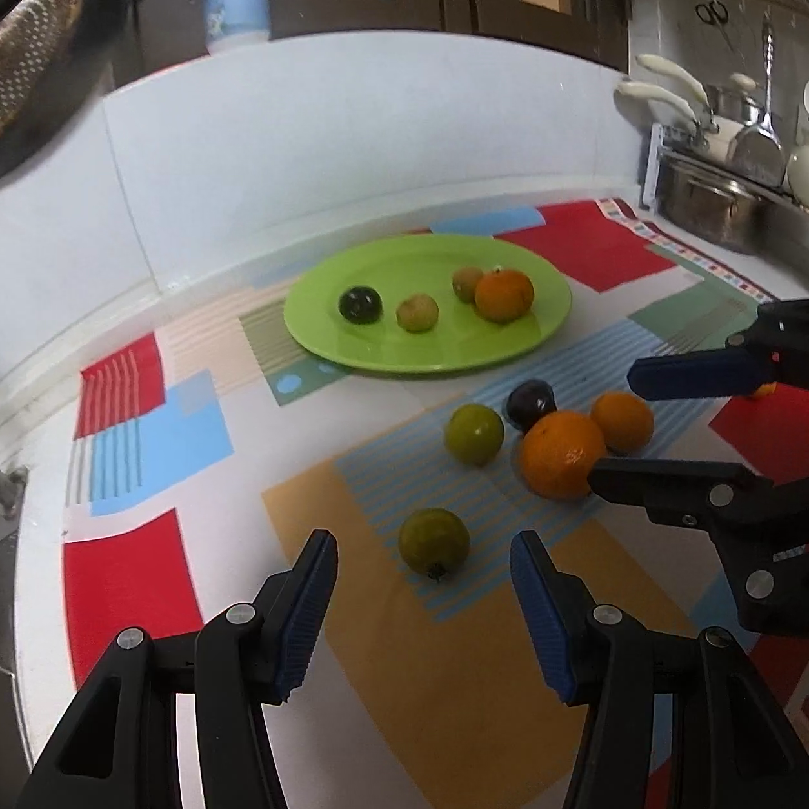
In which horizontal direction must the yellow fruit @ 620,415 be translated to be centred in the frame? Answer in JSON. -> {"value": "left"}
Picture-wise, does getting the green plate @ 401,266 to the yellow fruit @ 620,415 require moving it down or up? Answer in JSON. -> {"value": "down"}
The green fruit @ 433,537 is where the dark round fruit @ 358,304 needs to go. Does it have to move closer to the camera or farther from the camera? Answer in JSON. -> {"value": "closer"}
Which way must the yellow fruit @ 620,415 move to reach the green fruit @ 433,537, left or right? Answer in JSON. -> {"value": "left"}
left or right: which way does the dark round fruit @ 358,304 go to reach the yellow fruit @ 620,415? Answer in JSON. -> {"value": "right"}
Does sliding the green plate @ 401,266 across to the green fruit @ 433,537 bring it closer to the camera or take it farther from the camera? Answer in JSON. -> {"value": "closer"}
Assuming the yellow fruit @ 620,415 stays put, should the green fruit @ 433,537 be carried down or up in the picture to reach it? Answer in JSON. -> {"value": "up"}
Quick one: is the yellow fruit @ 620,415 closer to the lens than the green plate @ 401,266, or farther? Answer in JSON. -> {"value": "closer"}
